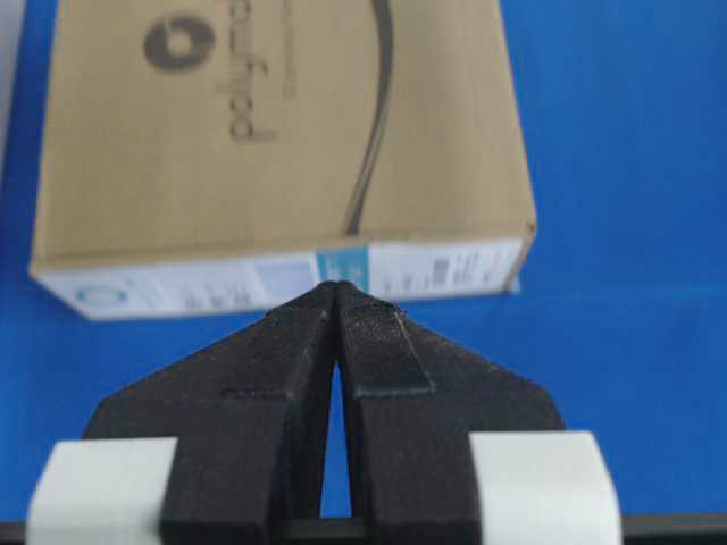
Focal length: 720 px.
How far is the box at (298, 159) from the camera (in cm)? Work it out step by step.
Real size ~ 19.6 cm
Edges: (42, 159), (525, 159)
Size in pixels = 525 - 42 = 483 px
Depth = focal length * real size / size in pixels = 720 * 19.6 / 483 = 29.2 cm
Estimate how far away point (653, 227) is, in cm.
34.6
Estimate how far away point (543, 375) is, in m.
0.33
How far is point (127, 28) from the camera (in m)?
0.31
